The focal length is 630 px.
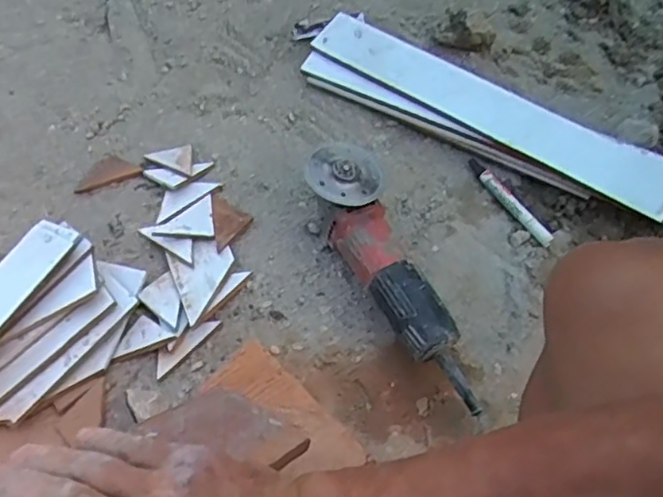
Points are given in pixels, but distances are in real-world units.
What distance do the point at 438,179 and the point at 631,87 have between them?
13.53 inches

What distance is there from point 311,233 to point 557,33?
0.493 m

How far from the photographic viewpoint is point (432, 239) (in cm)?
77.9

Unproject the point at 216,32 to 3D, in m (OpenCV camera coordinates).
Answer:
(-0.172, -0.322, 0.945)

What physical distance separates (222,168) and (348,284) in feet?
0.784

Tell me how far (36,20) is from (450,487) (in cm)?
100.4

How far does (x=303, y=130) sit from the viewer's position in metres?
0.863

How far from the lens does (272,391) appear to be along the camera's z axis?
0.659 metres

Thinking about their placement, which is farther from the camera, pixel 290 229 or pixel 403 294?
pixel 290 229

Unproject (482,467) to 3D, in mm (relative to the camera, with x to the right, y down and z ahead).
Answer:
(64, 93, 267)

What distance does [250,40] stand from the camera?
93.4 cm

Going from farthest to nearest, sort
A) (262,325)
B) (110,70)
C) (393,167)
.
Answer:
(110,70), (393,167), (262,325)

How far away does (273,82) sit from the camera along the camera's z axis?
0.908 meters

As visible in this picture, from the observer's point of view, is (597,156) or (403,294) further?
(597,156)

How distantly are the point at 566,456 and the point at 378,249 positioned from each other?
459mm

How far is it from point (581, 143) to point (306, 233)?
0.359 meters

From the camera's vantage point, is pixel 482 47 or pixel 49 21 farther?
pixel 49 21

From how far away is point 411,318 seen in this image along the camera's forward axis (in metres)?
0.666

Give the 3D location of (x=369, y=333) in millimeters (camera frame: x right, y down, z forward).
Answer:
(43, 98, 728)

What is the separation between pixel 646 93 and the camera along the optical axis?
907mm

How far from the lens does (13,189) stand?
85.0 centimetres

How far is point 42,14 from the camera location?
3.291ft

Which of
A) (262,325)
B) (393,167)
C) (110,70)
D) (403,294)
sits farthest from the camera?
(110,70)
